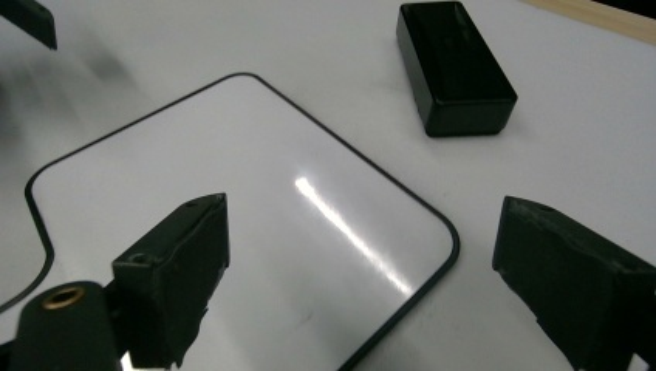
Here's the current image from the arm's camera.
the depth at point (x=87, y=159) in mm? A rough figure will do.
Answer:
209 mm
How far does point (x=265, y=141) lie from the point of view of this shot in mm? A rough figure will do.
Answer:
211 mm
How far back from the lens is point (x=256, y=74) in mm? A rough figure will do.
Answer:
252 mm
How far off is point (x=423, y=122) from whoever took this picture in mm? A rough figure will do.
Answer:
213 mm
